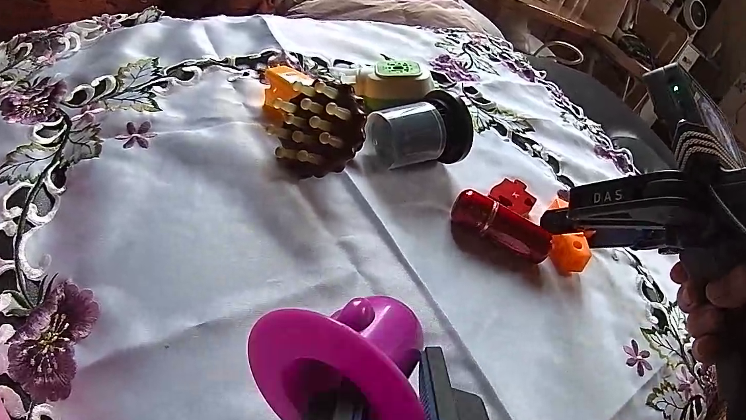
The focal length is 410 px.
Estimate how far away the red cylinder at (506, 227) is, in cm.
28.0
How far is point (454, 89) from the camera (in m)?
0.414
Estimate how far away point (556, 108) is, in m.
0.498
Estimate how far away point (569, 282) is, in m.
0.276
